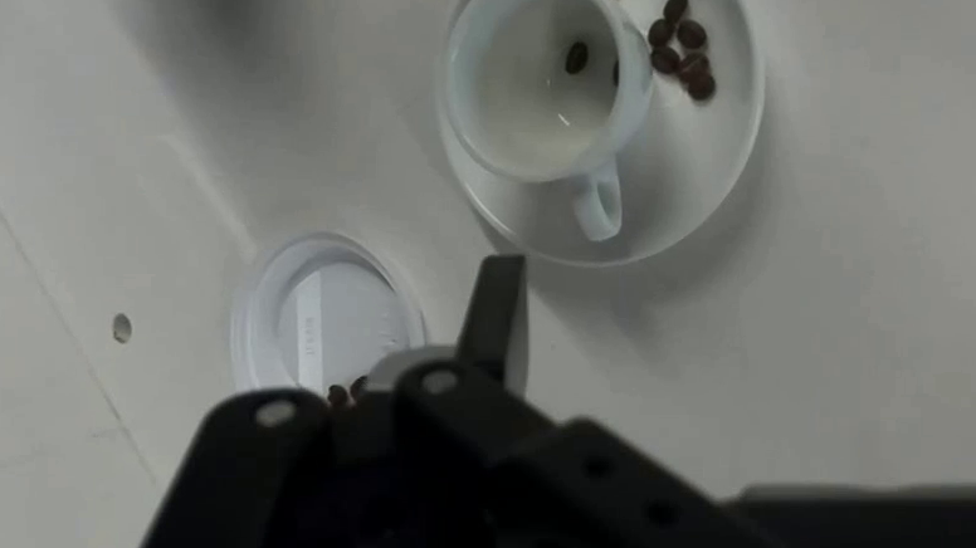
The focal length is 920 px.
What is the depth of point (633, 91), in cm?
28.1
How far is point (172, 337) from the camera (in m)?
0.423
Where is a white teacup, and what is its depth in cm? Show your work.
Pixel: (545, 123)
Endpoints: (444, 75), (643, 122)
Size in pixels = √((643 − 444)² + (122 − 75)²) = 204 px
True size ≈ 6.8 cm
Distance from the camera = focal length × true size / size in pixels = 920 × 6.8 / 204 = 30.7 cm
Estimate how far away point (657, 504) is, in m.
0.086
